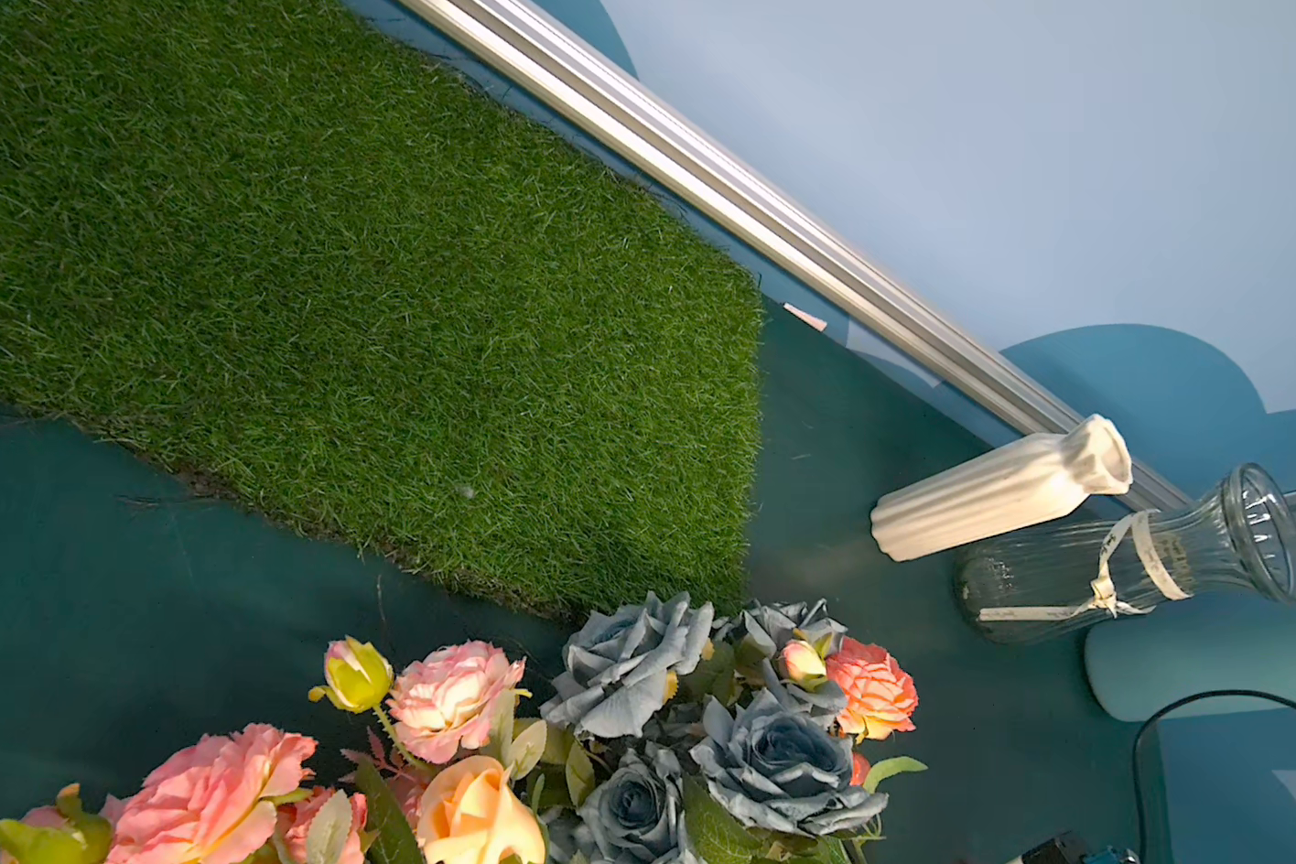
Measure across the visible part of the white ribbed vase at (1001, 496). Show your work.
Real span ≈ 5.5 cm
Edges: (987, 453), (1013, 529)
Span in pixels = √((1013 - 987)² + (529 - 453)²) = 80 px
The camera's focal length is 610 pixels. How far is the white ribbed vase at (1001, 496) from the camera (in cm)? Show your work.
Depth = focal length × real span / span in pixels = 610 × 5.5 / 80 = 41.9 cm
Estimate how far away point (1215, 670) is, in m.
0.553
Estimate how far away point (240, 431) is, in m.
0.314
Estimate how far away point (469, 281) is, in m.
0.392
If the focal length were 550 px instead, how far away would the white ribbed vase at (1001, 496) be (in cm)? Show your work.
Depth = focal length × real span / span in pixels = 550 × 5.5 / 80 = 37.8 cm
